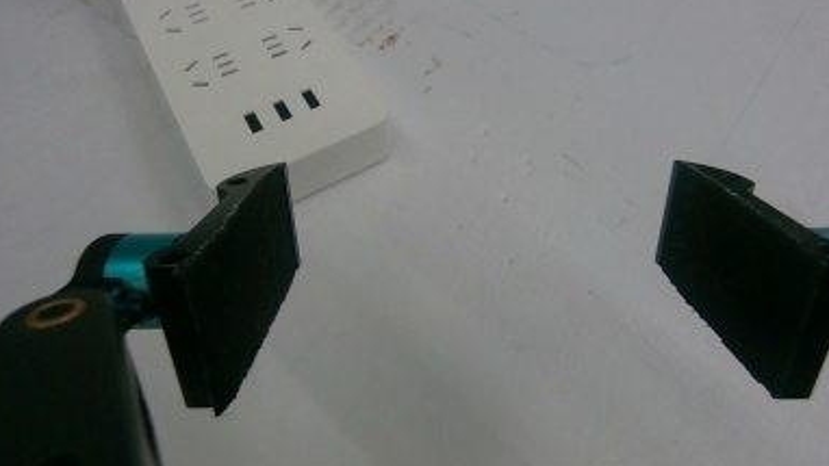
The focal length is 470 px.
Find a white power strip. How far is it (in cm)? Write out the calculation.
Position in the image: (272, 98)
Edge pixels: (166, 93), (321, 20)
Size in pixels = sqrt((321 - 166)**2 + (93 - 20)**2) = 171 px
True size ~ 8.3 cm
Distance = focal length * true size / size in pixels = 470 * 8.3 / 171 = 22.8 cm
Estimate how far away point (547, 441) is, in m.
0.182
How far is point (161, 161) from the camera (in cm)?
23.3
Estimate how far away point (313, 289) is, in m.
0.206
